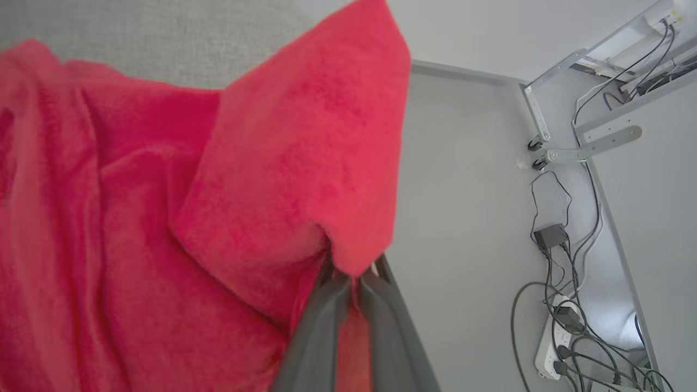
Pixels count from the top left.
Q: Quick check: how far is the spot at pixel column 52, row 44 from the spot at pixel column 155, row 70? Use centimeters.
A: 6.2
Q: 29 centimetres: is the spot at pixel column 155, row 70 farther than that from the camera? (yes/no)
A: No
Q: In the actual world, the spot at pixel column 138, row 56 is how far from the spot at pixel column 221, row 58? Use centimeters.
A: 5.9
Q: depth of the spot at pixel column 115, row 51
Use centimeters.
A: 18.4
